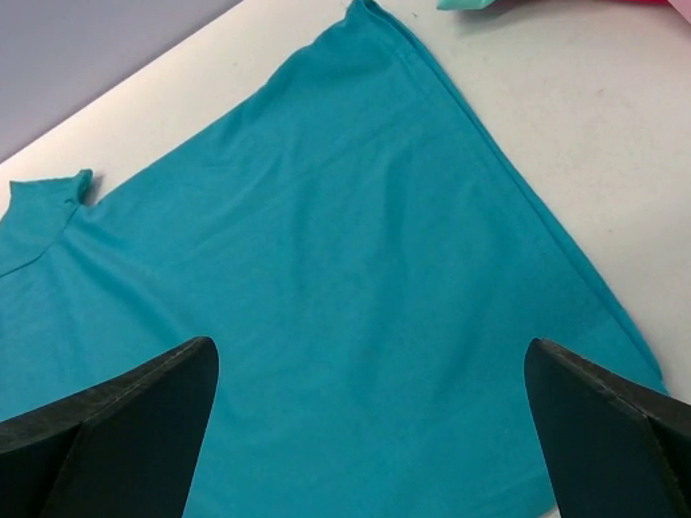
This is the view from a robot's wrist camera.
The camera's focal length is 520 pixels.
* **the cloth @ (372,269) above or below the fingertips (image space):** above
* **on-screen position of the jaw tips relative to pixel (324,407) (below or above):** above
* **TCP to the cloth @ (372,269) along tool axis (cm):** 17
